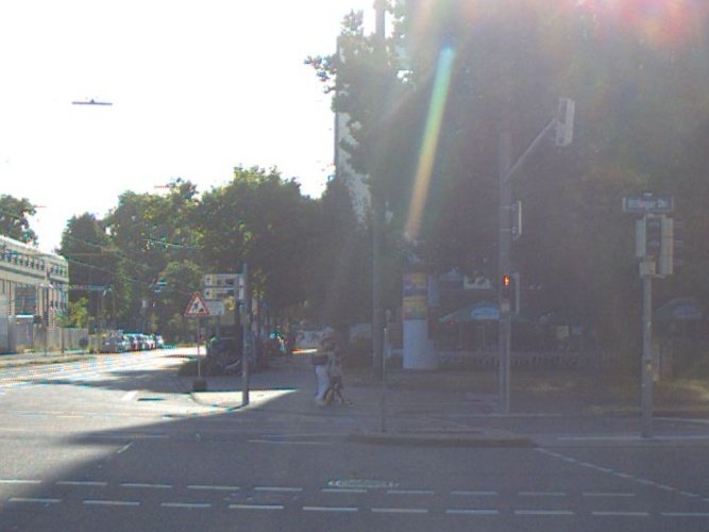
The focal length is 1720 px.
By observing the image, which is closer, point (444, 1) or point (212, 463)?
point (212, 463)

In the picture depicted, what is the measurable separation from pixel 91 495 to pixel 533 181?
30567mm

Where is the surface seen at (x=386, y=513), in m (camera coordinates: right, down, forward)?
(0.30, 2.18, 15.81)

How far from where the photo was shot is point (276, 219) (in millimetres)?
75274

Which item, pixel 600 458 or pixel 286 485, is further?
pixel 600 458

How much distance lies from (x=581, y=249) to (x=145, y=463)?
2806 centimetres

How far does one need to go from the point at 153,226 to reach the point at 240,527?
6526 centimetres

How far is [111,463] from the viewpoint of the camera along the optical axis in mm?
20900

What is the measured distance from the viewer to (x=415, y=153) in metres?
46.8

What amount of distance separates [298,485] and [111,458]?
4.04 m

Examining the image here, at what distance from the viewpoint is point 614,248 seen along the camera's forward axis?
44.3m

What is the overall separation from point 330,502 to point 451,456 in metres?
5.58

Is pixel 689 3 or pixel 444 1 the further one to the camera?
pixel 444 1

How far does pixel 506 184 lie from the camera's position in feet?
134

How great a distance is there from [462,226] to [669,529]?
103 feet

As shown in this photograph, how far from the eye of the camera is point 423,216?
49926 mm

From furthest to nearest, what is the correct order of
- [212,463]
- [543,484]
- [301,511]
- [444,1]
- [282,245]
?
[282,245], [444,1], [212,463], [543,484], [301,511]

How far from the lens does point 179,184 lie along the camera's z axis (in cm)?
7905

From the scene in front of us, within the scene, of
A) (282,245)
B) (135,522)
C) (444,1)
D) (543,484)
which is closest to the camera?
(135,522)

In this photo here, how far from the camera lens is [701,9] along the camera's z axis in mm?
42960

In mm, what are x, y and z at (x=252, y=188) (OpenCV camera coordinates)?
(-4542, -3250, 76311)

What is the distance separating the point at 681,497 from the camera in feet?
57.6

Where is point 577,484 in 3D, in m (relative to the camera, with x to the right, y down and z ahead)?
(2.48, 2.31, 18.96)
